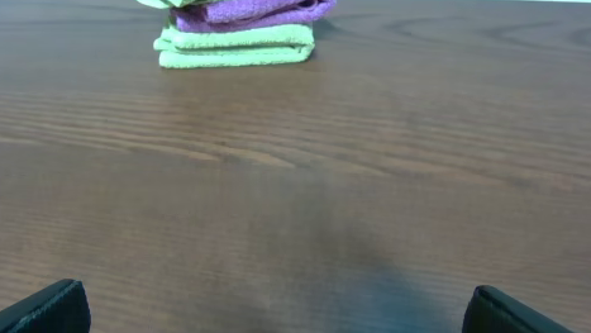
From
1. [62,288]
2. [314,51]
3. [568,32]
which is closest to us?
[62,288]

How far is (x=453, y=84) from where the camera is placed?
1.328ft

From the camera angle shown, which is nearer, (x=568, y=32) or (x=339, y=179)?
(x=339, y=179)

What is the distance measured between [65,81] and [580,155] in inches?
18.59

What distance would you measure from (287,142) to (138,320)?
0.177 m

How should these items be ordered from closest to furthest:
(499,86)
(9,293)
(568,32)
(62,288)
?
(62,288)
(9,293)
(499,86)
(568,32)

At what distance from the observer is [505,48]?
0.455m

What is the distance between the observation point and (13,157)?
1.064ft

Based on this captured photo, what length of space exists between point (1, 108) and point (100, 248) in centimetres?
21.5

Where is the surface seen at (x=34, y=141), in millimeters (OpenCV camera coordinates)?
(-225, -22, 340)

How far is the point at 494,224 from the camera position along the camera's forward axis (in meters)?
0.285

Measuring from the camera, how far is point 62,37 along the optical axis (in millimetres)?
473

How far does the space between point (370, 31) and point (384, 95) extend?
130mm

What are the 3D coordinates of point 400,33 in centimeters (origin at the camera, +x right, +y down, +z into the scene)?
(12.1, -15.4, 47.9)

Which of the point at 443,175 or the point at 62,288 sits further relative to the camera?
the point at 443,175

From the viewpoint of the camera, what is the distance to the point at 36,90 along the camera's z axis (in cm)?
39.3

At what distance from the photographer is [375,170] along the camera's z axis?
32.1 cm

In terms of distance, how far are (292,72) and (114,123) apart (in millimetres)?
179

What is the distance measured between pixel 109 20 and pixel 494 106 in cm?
45.2

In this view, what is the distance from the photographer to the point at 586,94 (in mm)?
396

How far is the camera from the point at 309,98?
388 millimetres

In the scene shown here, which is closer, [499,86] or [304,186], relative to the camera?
[304,186]

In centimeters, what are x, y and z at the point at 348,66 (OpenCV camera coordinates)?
(5.4, -10.3, 42.7)
